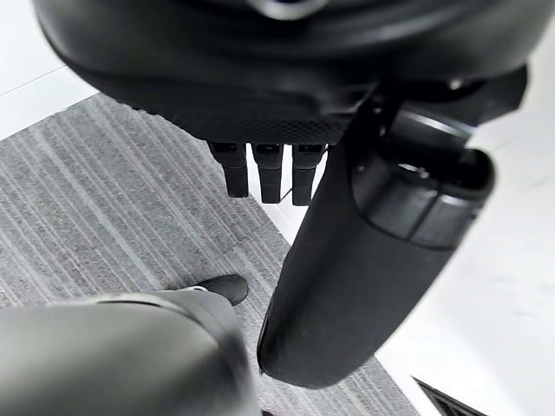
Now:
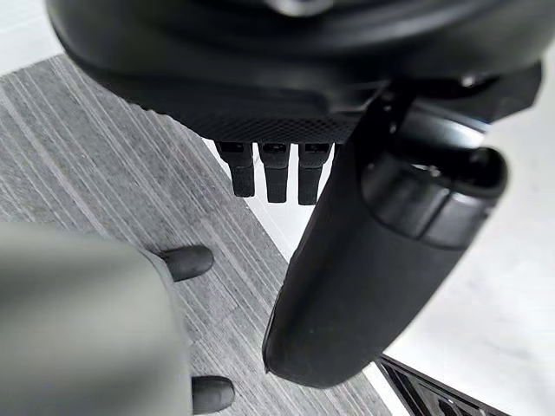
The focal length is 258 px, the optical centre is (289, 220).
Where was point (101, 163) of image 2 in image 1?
[137, 199]
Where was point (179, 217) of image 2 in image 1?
[212, 247]
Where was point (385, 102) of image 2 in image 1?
on the gripper
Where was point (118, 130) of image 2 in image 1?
[151, 165]
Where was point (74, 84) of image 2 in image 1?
[107, 124]
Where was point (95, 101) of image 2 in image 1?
[129, 139]
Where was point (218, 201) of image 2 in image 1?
[249, 228]
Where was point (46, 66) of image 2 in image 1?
[80, 108]
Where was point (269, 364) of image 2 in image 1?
on the gripper
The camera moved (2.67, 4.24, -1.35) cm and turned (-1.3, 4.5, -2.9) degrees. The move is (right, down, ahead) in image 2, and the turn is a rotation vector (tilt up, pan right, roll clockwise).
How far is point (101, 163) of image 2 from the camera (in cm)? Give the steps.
Same point in image 1: (137, 199)
Lens distortion: small
Without the rotation = (137, 199) rotated by (1.3, -4.5, 2.9) degrees = (109, 183)
Parallax in y = 183 - 163 = 20 px
Pixels from centre = 183 - 220 = -37 px
Depth = (focal length * move down - pixels from centre * move ahead) / parallax = (258 * 4.24 - (-37) * (-1.35)) / 20 = (1093.92 - 49.95) / 20 = 1043.97 / 20 = 52.2 cm
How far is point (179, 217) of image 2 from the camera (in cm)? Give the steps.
Same point in image 1: (212, 247)
Lens distortion: small
Without the rotation = (212, 247) rotated by (1.3, -4.5, 2.9) degrees = (188, 237)
Parallax in y = 237 - 217 = 20 px
Pixels from centre = 237 - 220 = 17 px
Depth = (focal length * move down - pixels from centre * move ahead) / parallax = (258 * 4.24 - 17 * (-1.35)) / 20 = (1093.92 - (-22.95)) / 20 = 1116.87 / 20 = 55.8 cm
